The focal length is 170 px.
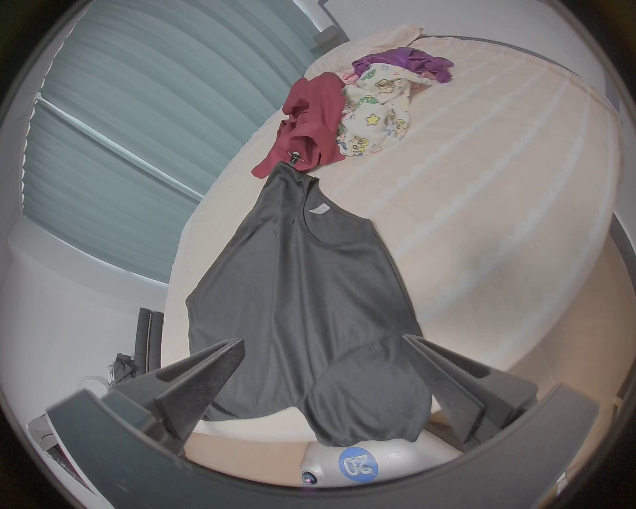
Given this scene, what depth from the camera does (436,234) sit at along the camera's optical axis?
173mm

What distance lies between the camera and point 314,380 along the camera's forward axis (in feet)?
0.614

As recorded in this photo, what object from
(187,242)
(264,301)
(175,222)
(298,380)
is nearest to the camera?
(298,380)

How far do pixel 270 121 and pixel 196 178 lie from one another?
0.951 m

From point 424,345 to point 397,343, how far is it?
0.323ft

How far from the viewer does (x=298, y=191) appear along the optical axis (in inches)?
13.26

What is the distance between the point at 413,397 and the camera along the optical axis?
12.7 cm

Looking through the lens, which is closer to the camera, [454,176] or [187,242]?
[454,176]

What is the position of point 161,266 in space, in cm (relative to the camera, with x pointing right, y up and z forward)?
(-215.3, -16.0, 185.5)

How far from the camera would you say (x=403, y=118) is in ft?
0.787

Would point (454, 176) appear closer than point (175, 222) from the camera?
Yes

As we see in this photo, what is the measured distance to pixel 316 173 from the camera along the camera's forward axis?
1.123 feet

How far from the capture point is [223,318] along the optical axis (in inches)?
14.04

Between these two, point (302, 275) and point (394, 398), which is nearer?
point (394, 398)

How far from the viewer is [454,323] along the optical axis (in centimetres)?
13.3

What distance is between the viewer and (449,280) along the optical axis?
149 mm

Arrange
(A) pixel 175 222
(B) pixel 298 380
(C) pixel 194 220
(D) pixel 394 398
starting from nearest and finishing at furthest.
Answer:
(D) pixel 394 398 → (B) pixel 298 380 → (C) pixel 194 220 → (A) pixel 175 222

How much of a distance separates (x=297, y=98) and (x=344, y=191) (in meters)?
0.271

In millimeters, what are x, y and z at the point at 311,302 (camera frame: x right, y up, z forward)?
(-8, -66, 234)

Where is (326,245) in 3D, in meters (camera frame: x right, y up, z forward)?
(0.013, 0.014, 0.257)

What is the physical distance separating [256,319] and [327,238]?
7.60 inches

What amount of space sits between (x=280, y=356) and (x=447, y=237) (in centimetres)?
26.9

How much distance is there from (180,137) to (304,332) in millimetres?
1772
